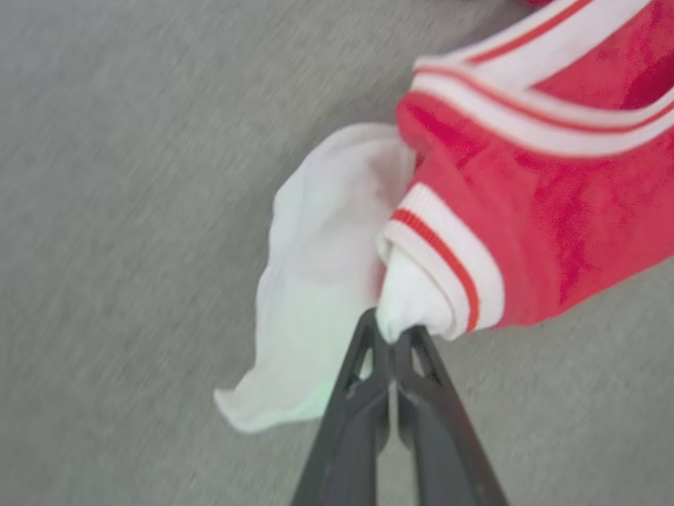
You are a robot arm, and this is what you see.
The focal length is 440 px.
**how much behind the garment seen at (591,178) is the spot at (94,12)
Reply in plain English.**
Roughly 6.3 cm.

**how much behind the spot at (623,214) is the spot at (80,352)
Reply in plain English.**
Roughly 5.1 cm.

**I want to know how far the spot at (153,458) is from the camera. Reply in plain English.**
It's about 21.4 cm away.

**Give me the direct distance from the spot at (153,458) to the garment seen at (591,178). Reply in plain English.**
roughly 22.9 cm

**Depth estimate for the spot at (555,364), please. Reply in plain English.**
Its depth is about 21.8 cm.

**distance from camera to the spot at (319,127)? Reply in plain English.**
The camera is 21.7 cm from the spot at (319,127).

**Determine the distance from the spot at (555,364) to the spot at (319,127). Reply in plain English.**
My estimate is 17.1 cm.

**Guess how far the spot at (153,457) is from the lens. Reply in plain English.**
21.4 cm, roughly.

